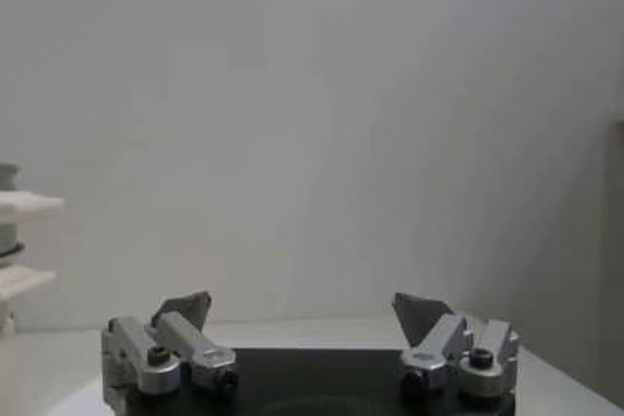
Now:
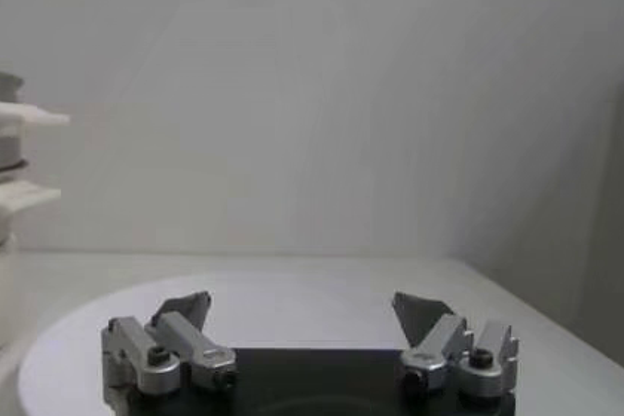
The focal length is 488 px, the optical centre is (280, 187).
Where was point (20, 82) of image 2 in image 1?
[15, 170]
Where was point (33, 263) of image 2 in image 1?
[35, 342]
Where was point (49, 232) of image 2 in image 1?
[52, 309]
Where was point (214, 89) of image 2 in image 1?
[209, 158]
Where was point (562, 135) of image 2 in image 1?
[555, 180]
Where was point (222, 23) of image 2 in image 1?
[213, 95]
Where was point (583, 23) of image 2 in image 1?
[562, 70]
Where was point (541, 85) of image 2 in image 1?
[528, 132]
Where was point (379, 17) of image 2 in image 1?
[364, 79]
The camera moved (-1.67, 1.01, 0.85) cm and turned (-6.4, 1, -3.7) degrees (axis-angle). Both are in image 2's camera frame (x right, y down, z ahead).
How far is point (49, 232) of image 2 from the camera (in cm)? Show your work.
Match in image 1: (52, 309)
Lens distortion: small
With the camera's turn undone = (52, 309) rotated by (6.4, -1, 3.7) degrees = (41, 238)
Disparity in x = 41 - 49 = -8 px, too small to triangulate
Depth by eye ≈ 67.6 cm
